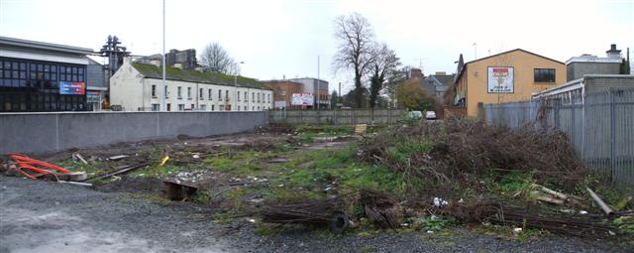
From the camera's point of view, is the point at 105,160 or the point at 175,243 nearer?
the point at 175,243

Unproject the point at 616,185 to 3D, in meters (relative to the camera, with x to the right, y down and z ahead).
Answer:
(5.61, 1.09, 9.36)

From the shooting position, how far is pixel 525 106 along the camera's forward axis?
16.4 metres

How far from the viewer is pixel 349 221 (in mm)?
6754

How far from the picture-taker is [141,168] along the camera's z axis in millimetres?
14859

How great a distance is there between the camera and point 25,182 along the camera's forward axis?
39.2 feet

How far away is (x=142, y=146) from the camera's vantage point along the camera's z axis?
22.8 metres

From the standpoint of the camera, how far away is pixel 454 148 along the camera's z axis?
1079 centimetres

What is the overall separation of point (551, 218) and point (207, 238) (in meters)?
4.66

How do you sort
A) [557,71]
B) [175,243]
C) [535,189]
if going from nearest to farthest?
[175,243] < [535,189] < [557,71]

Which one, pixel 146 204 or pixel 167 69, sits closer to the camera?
pixel 146 204

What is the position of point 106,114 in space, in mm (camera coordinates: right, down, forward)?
(-9604, -542, 22828)

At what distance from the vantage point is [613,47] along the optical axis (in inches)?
1639

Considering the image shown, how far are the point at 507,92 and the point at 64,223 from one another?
45.6 meters

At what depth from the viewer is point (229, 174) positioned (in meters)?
13.4

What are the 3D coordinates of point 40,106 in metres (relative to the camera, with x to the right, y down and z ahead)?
(-25.89, -1.85, 46.78)

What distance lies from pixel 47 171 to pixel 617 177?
1320 cm

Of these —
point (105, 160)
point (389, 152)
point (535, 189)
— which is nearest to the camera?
point (535, 189)

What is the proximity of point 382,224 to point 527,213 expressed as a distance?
2069mm

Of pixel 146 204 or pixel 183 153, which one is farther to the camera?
pixel 183 153

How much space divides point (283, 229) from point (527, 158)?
611 centimetres

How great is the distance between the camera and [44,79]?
47.2 metres

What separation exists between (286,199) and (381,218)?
1925mm
